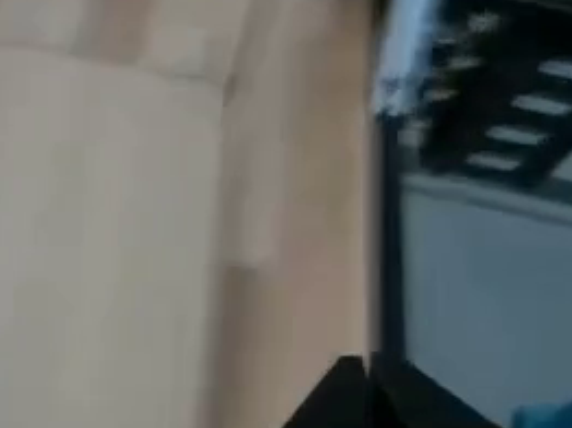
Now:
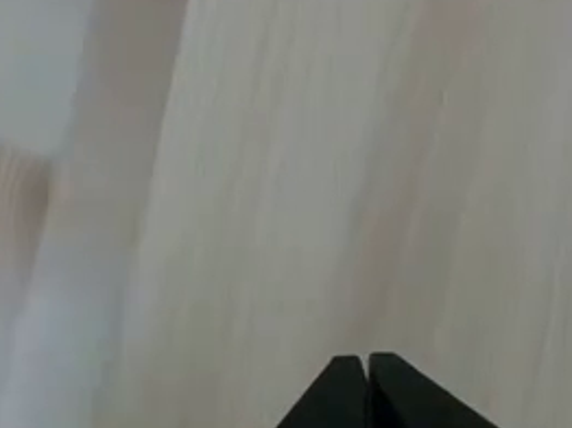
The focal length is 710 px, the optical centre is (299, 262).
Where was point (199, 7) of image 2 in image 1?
out of view
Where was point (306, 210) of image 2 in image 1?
out of view
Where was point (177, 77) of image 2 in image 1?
out of view
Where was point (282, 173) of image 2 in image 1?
out of view
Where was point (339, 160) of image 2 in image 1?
out of view
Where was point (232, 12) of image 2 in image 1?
out of view
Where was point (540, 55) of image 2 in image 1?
out of view
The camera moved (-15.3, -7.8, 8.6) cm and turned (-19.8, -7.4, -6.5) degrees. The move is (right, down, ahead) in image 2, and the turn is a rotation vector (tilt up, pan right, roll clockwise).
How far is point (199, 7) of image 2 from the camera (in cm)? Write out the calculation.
In image 1: out of view, so can't triangulate
Estimated depth ≈ 19.0 cm
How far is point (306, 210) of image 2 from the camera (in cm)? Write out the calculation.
In image 1: out of view, so can't triangulate
Estimated depth ≈ 18.9 cm
